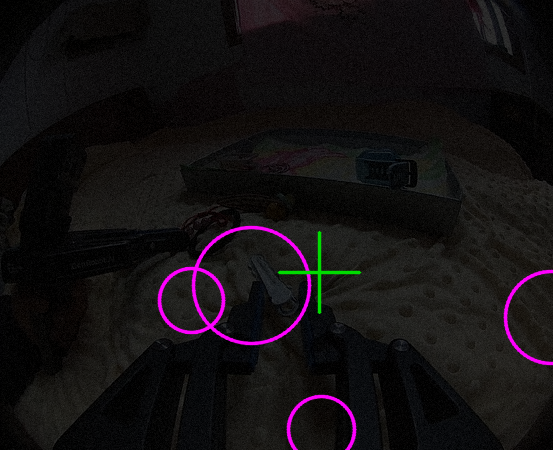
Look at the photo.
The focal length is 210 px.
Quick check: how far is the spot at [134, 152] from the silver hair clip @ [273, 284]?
Somewhere around 1013 millimetres.

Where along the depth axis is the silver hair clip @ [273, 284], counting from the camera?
Approximately 125 millimetres.

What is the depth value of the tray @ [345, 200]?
Estimated at 173 millimetres.

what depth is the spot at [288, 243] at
Its depth is about 151 millimetres.

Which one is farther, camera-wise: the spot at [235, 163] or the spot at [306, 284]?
The spot at [235, 163] sits farther back.

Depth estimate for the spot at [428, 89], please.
About 647 millimetres from the camera.

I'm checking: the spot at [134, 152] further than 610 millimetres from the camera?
Yes

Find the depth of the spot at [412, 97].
722 millimetres, roughly.

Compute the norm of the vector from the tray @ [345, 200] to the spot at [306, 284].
Roughly 90 millimetres in a straight line.

